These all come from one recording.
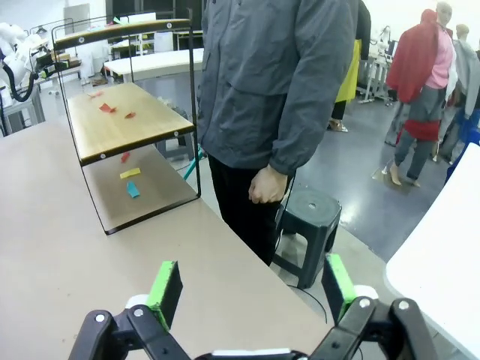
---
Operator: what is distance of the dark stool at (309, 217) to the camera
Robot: The range from the camera to the dark stool at (309, 217) is 47.1 in.
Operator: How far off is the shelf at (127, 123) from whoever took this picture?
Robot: The range from the camera to the shelf at (127, 123) is 18.2 in.
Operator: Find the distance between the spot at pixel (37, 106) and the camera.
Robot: Seen from the camera, the spot at pixel (37, 106) lies at a depth of 74.7 in.
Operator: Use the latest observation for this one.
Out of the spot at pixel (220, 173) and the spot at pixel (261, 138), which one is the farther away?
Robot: Comparing the spot at pixel (261, 138) and the spot at pixel (220, 173), the more distant object is the spot at pixel (220, 173).
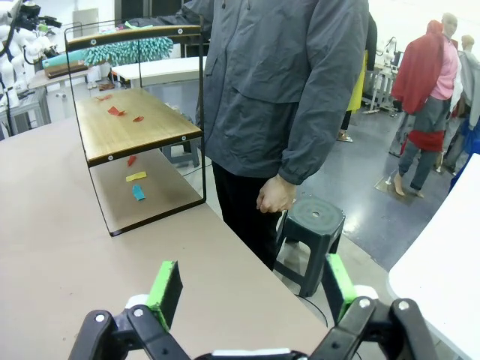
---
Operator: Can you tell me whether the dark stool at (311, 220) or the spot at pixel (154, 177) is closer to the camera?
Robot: From the camera's viewpoint, the closer of the dark stool at (311, 220) and the spot at pixel (154, 177) is the spot at pixel (154, 177).
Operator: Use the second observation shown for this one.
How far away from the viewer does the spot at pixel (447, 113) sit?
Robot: The range from the camera to the spot at pixel (447, 113) is 67.4 in.
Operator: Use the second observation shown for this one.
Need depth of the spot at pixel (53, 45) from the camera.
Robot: The depth at the spot at pixel (53, 45) is 67.5 in.
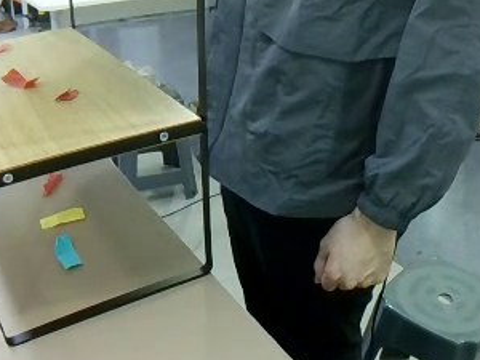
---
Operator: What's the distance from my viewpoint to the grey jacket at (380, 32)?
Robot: Relative to the camera, the grey jacket at (380, 32) sits at a depth of 22.8 in.
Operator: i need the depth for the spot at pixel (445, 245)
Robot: The depth at the spot at pixel (445, 245) is 83.4 in.
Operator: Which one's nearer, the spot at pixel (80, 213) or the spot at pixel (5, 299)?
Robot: Of the two, the spot at pixel (80, 213) and the spot at pixel (5, 299), the one nearest the camera is the spot at pixel (5, 299).
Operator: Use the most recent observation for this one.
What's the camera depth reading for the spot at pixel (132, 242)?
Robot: Relative to the camera, the spot at pixel (132, 242) sits at a depth of 23.9 in.
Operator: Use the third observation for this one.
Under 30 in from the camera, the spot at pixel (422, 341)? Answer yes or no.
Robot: no
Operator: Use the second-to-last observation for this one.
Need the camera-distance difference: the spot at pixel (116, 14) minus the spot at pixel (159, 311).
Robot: Along the optical axis, the spot at pixel (116, 14) is offset behind the spot at pixel (159, 311) by 187.5 in.
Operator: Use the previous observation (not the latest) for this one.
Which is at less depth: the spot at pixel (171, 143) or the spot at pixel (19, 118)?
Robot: When the spot at pixel (171, 143) and the spot at pixel (19, 118) are compared by distance to the camera, the closer is the spot at pixel (171, 143).
